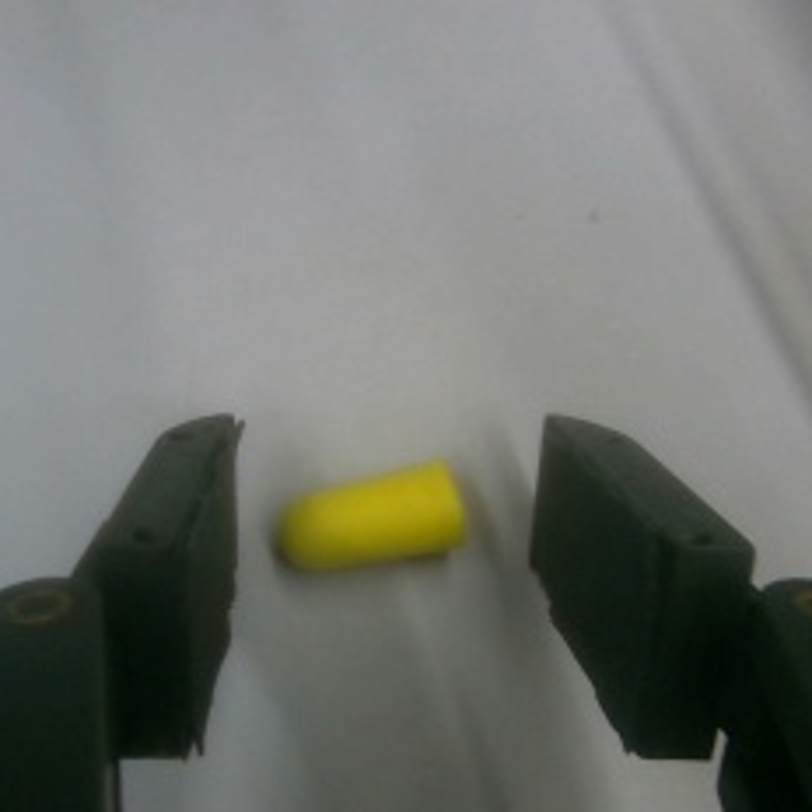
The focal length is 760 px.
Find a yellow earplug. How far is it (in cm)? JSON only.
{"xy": [386, 516], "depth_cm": 10.1}
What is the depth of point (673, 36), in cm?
13.4
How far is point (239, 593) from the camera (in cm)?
10.9
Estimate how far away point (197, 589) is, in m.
0.072
